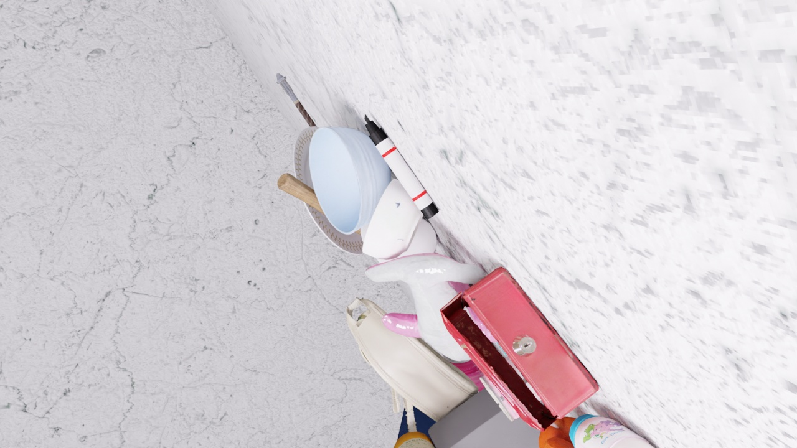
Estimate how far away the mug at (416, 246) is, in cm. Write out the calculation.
Opposite edges: (378, 262), (430, 223)
Actual size across the line of sight ≈ 9.7 cm
Apparent size = √((430 - 378)² + (262 - 223)²) = 65 px
Focal length ≈ 570 px
Distance = focal length · actual size / apparent size = 570 · 9.7 / 65 = 85.1 cm
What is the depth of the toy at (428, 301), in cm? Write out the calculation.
Opposite edges: (365, 274), (485, 274)
Actual size across the line of sight ≈ 16.7 cm
Apparent size = 485 - 365 = 120 px
Distance = focal length · actual size / apparent size = 570 · 16.7 / 120 = 79.3 cm
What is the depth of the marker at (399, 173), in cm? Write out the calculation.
Opposite edges: (364, 116), (432, 216)
Actual size across the line of sight ≈ 14.6 cm
Apparent size = √((432 - 364)² + (216 - 116)²) = 121 px
Distance = focal length · actual size / apparent size = 570 · 14.6 / 121 = 68.8 cm
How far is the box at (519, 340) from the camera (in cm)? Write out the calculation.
Opposite edges: (468, 288), (569, 413)
Actual size across the line of sight ≈ 17.1 cm
Apparent size = √((569 - 468)² + (413 - 288)²) = 161 px
Distance = focal length · actual size / apparent size = 570 · 17.1 / 161 = 60.5 cm
